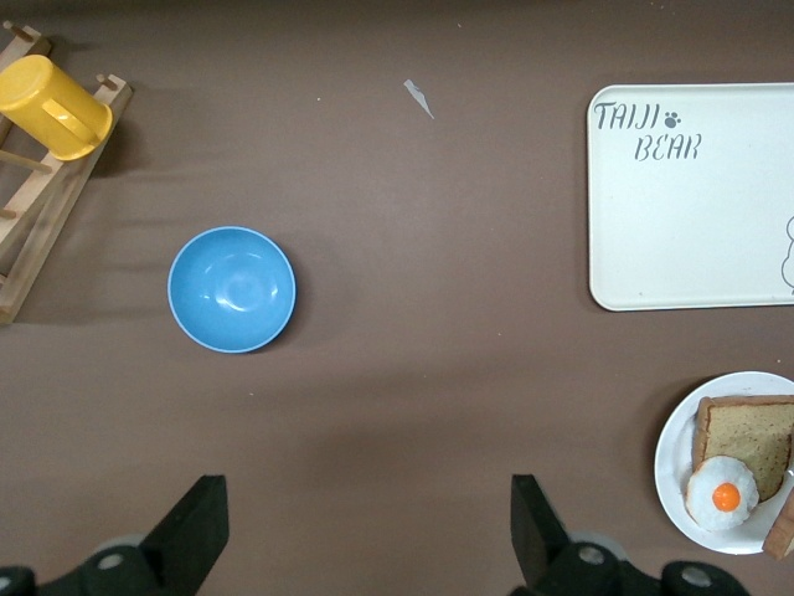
Q1. What is the distance between the yellow mug at [53, 104] and the blue bowl at [232, 289], measured point to point?
A: 237 millimeters B: 113 millimeters
A1. A

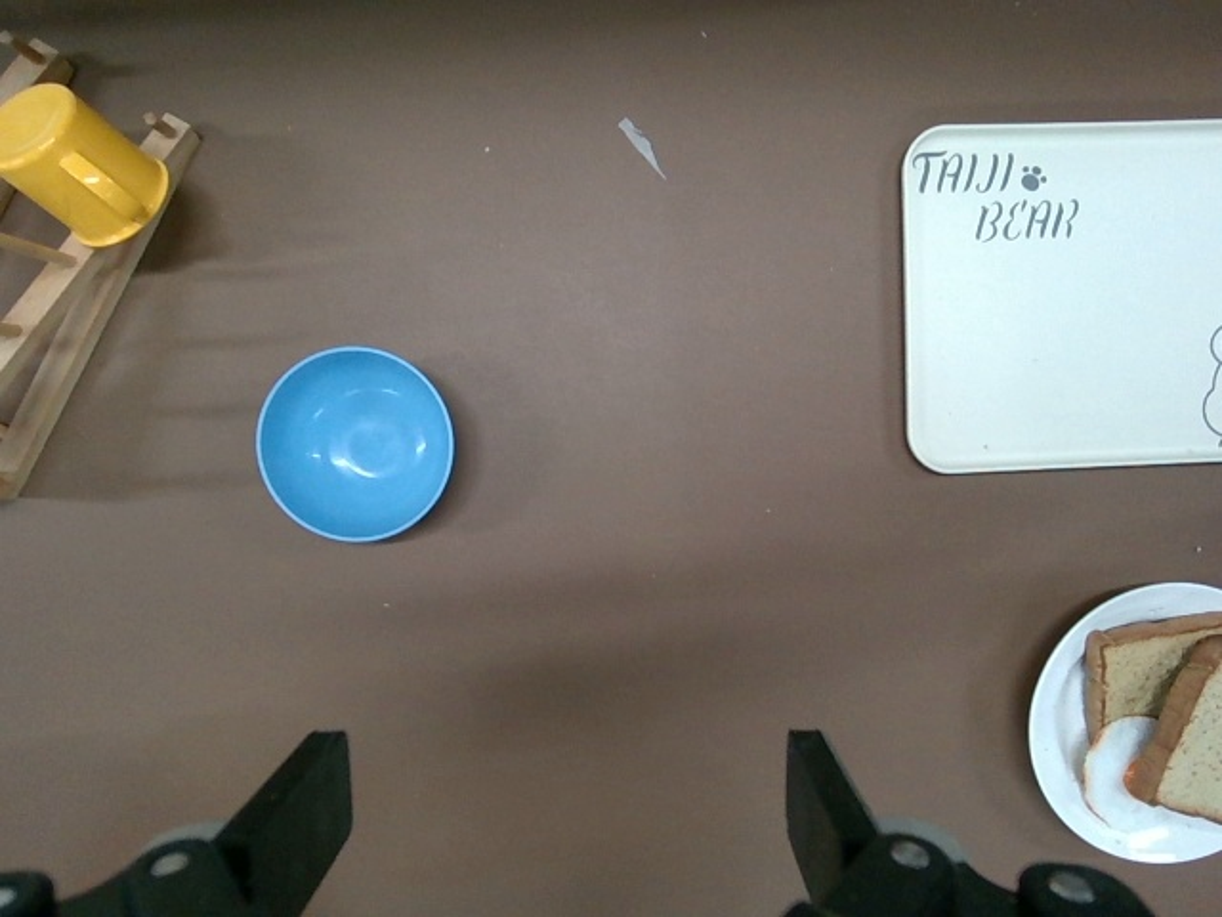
Q2. What is the distance between the blue bowl at [356, 442] and the plate at [1060, 736], measured point to point?
A: 2214 millimeters B: 582 millimeters C: 1418 millimeters D: 909 millimeters
A2. B

